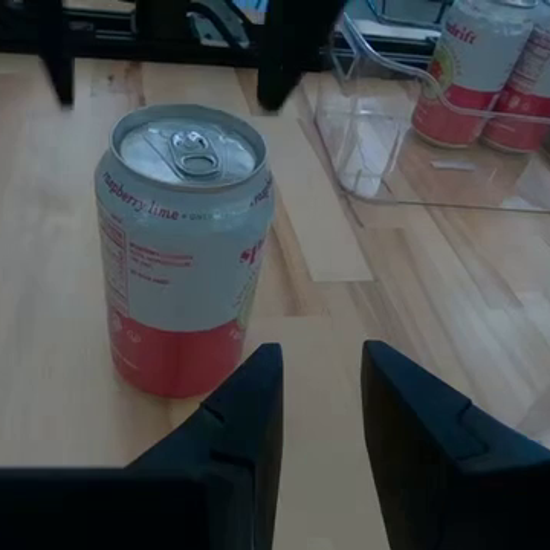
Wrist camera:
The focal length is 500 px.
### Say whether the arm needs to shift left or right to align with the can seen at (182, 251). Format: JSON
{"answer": "left"}

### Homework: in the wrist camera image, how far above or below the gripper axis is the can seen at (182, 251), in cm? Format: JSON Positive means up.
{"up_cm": 0.5}

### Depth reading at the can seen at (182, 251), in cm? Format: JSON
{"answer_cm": 16.9}

